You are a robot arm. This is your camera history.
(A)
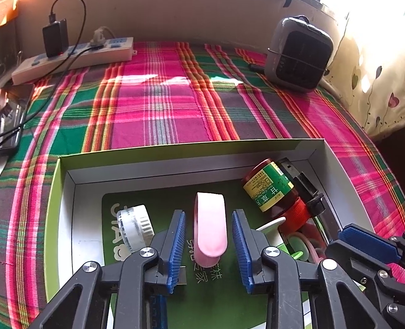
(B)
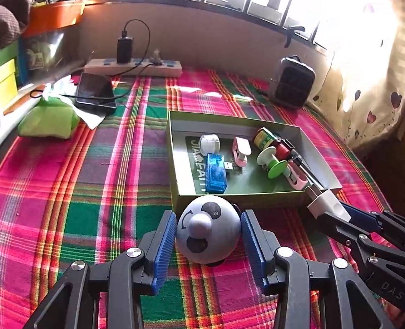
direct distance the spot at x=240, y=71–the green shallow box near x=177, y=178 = 55.4cm
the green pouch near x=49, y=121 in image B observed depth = 19.3cm
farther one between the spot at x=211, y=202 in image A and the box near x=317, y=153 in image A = the box near x=317, y=153 in image A
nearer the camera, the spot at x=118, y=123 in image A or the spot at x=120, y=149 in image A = the spot at x=120, y=149 in image A
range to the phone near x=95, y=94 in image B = 28.2cm
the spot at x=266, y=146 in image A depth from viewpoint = 15.3cm
